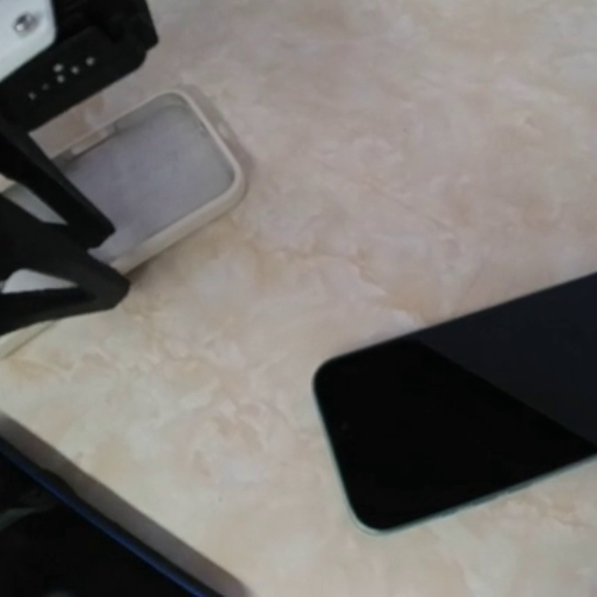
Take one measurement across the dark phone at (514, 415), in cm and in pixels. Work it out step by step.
Real span ≈ 6.8 cm
Endpoints: (481, 312), (535, 477)
Span in pixels = √((535 - 481)² + (477 - 312)²) = 174 px
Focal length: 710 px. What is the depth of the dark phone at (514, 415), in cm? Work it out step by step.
Distance = focal length · real span / span in pixels = 710 · 6.8 / 174 = 27.7 cm
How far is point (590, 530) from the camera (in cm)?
25.5
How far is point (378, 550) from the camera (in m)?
0.256
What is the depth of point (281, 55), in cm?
36.0
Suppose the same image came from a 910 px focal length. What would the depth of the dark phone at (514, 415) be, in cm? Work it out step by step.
Distance = focal length · real span / span in pixels = 910 · 6.8 / 174 = 35.6 cm
